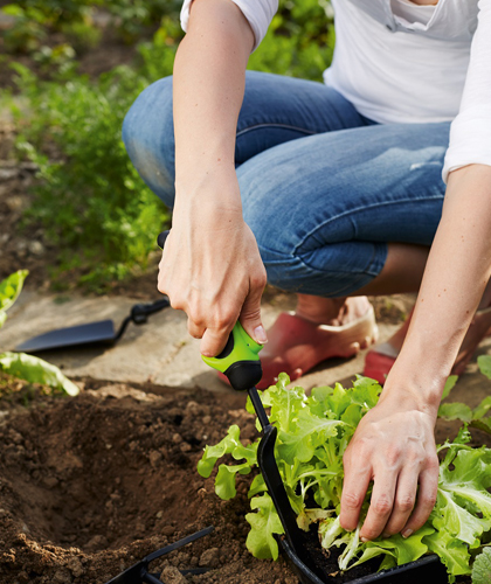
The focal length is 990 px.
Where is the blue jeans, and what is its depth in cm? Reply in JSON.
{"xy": [312, 179], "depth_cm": 109.1}
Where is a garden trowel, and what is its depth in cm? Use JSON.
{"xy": [91, 331], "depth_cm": 136.5}
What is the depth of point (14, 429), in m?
1.10
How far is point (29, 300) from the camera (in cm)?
151.6
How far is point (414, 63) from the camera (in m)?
1.16
